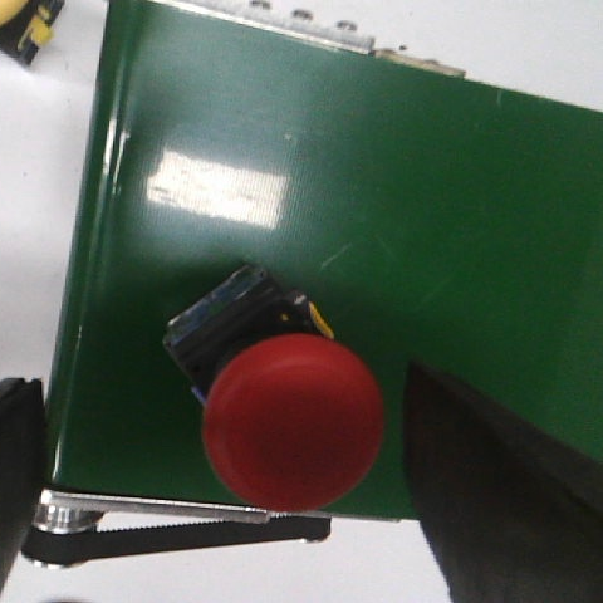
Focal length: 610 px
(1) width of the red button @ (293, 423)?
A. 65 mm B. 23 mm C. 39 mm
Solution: C
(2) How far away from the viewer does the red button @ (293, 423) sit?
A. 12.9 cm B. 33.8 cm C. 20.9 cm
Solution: A
